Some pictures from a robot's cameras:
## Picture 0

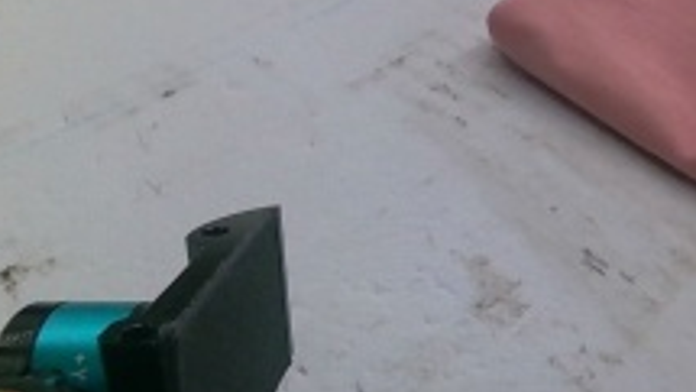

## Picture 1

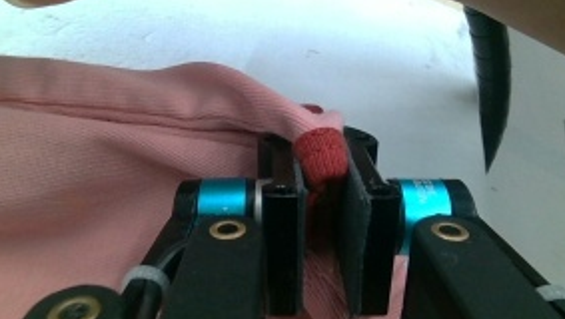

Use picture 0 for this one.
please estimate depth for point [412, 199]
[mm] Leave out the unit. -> 202
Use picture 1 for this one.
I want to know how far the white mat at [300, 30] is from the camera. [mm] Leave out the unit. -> 243
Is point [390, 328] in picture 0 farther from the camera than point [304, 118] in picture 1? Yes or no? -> Yes
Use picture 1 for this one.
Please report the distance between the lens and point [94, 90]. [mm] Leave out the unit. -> 116
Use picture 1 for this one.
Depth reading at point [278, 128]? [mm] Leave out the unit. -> 104
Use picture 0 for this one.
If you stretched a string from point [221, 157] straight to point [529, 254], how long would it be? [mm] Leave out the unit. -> 93
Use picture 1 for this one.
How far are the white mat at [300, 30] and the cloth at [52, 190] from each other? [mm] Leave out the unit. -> 166
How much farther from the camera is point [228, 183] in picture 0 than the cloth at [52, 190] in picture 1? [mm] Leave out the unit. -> 89
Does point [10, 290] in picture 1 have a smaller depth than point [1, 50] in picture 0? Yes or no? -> Yes
